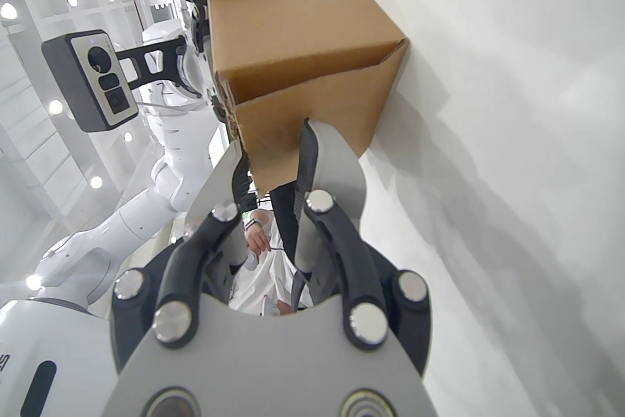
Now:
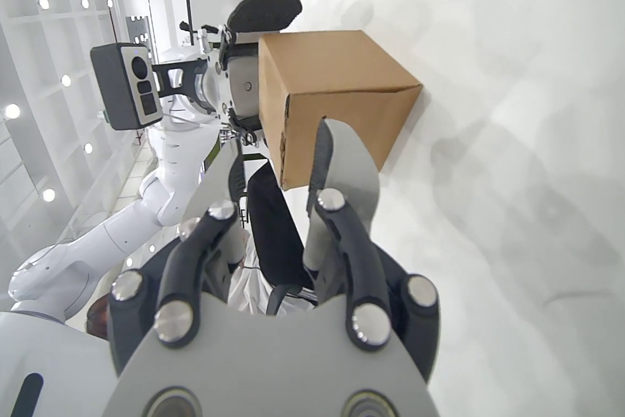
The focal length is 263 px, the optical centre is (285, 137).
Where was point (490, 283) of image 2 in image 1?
[541, 341]
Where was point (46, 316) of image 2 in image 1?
[67, 302]
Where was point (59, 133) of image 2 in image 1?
hidden
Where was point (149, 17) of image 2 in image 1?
[172, 4]
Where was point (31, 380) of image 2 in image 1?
[45, 368]
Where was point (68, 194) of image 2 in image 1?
[114, 180]
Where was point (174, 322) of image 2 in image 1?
on the gripper
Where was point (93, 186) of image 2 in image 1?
[135, 172]
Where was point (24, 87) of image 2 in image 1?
hidden
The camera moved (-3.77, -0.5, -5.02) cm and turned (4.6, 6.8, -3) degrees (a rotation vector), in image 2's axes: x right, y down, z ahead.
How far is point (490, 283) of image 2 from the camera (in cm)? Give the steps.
Same point in image 1: (541, 341)
Lens distortion: too large to triangulate
Estimated depth: about 11.4 cm
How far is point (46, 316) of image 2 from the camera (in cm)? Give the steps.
Same point in image 1: (67, 302)
Lens distortion: too large to triangulate
Estimated depth: about 39.7 cm
